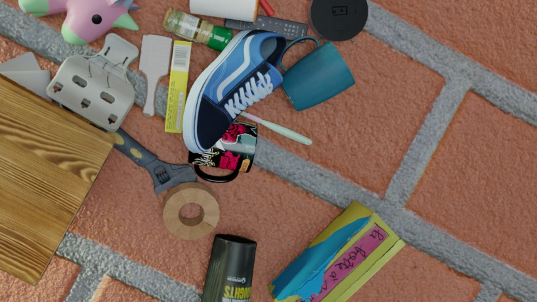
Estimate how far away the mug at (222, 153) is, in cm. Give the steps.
Opposite edges: (193, 169), (257, 126)
True size parallel to the image plane ~ 12.5 cm
Size in pixels = sqrt((257 - 193)**2 + (169 - 126)**2) = 77 px
Focal length ~ 600 px
Distance from the camera = focal length * true size / size in pixels = 600 * 12.5 / 77 = 97.4 cm
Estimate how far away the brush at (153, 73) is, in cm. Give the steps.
Opposite edges: (158, 35), (146, 116)
True size parallel to the image plane ~ 13.5 cm
Size in pixels = sqrt((158 - 146)**2 + (116 - 35)**2) = 82 px
Distance from the camera = focal length * true size / size in pixels = 600 * 13.5 / 82 = 98.8 cm
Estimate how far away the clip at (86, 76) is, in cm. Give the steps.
Opposite edges: (123, 38), (77, 115)
True size parallel to the image plane ~ 14.3 cm
Size in pixels = sqrt((123 - 77)**2 + (115 - 38)**2) = 90 px
Distance from the camera = focal length * true size / size in pixels = 600 * 14.3 / 90 = 95.3 cm
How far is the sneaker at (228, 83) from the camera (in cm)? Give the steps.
Opposite edges: (182, 132), (285, 38)
True size parallel to the image plane ~ 21.0 cm
Size in pixels = sqrt((285 - 182)**2 + (132 - 38)**2) = 139 px
Distance from the camera = focal length * true size / size in pixels = 600 * 21.0 / 139 = 90.6 cm
